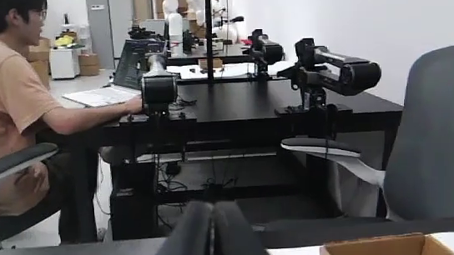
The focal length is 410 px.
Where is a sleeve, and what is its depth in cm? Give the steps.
Location: (25, 97)
Edge pixels: (2, 64), (39, 118)
Apparent span = √((39 − 2)² + (118 − 64)²) = 65 px
Real span ≈ 20.0 cm
Depth = focal length × real span / apparent span = 410 × 20.0 / 65 = 126.2 cm
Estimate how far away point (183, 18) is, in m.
3.05
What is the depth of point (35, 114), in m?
1.28
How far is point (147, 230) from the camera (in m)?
1.67
